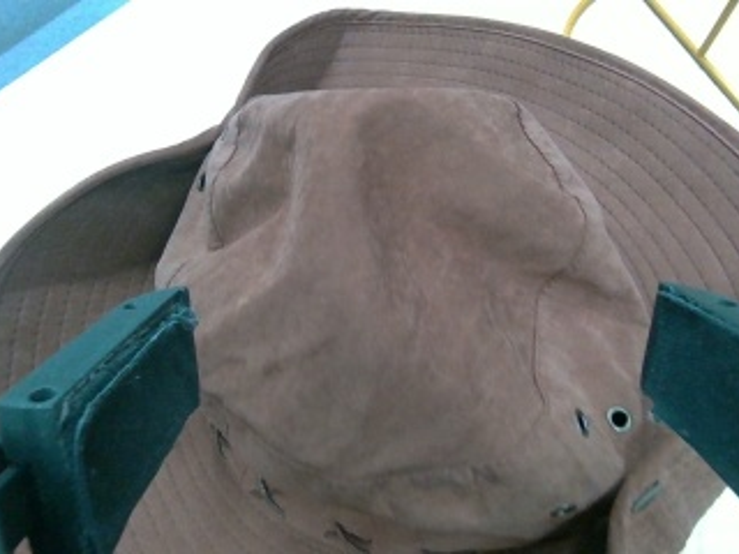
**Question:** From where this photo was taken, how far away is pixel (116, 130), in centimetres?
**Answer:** About 32.6 cm from the camera.

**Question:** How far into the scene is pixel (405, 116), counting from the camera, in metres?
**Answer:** About 0.154 m.

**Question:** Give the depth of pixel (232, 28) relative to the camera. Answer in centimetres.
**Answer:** Estimated at 35.5 cm.

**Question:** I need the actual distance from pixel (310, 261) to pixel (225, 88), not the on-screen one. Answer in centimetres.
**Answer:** Straight line: 24.0 cm.

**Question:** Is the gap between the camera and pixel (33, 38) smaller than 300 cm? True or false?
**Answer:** True

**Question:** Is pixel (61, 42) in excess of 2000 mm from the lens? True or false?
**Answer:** False

